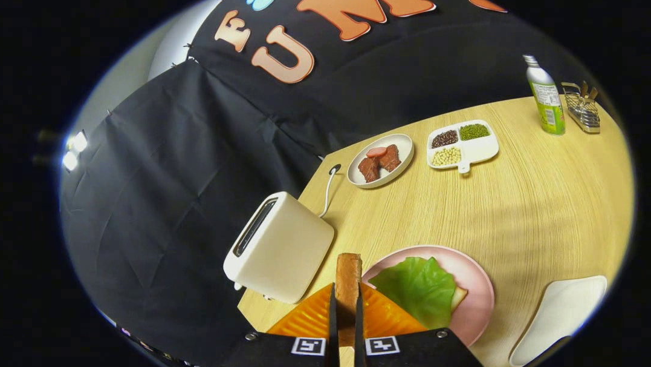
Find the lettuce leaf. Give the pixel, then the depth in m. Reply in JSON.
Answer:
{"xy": [419, 284], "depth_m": 0.188}

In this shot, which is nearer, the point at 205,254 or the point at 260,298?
the point at 260,298

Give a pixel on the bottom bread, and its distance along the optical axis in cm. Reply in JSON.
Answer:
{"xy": [459, 294], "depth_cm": 14.3}

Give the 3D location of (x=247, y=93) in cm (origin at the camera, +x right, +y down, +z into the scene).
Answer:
(-47.1, -61.6, 99.8)

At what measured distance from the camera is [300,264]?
0.34 meters

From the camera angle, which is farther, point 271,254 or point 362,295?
point 271,254

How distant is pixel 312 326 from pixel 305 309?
20 mm

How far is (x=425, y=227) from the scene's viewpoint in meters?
0.28

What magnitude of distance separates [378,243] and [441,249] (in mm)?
140

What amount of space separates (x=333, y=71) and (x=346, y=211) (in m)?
0.61

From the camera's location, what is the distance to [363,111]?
2.555ft

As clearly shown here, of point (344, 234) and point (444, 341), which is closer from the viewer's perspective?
point (444, 341)

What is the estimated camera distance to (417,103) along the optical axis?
0.60m

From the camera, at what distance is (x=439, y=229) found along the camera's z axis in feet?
0.85

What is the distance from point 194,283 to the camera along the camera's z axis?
69.3cm

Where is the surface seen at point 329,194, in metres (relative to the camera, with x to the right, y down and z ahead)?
(0.012, 0.038, 0.597)

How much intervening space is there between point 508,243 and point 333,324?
238mm

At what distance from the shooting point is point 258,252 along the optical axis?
0.30m

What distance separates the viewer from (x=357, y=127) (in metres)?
0.89

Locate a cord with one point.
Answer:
(326,191)
